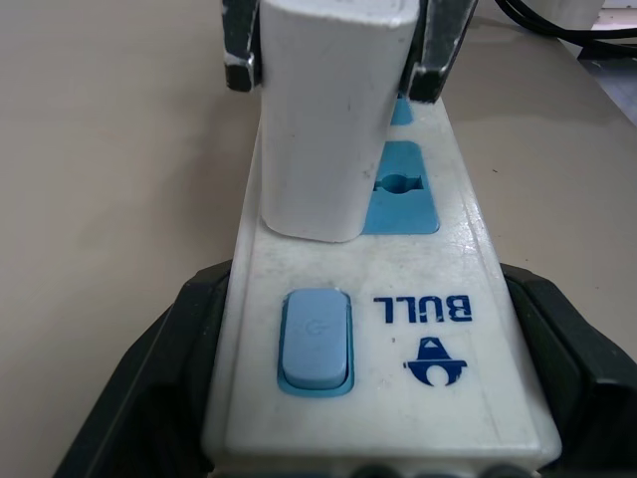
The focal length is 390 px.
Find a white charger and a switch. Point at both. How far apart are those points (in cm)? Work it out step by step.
White charger: at (334, 115), depth ≈ 6.5 cm
Switch: at (316, 339), depth ≈ 6.9 cm
Offset in the image plane ≈ 3.8 cm
Depth offset = 6.9 − 6.5 = 0.4 cm
Total distance = √(offset in the image plane² + depth offset²) = √(3.8² + 0.4²) = 3.8 cm
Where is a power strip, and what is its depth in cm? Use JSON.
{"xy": [452, 290], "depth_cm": 7.7}
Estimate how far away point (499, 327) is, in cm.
7.3
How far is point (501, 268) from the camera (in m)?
0.089
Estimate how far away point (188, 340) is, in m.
0.067
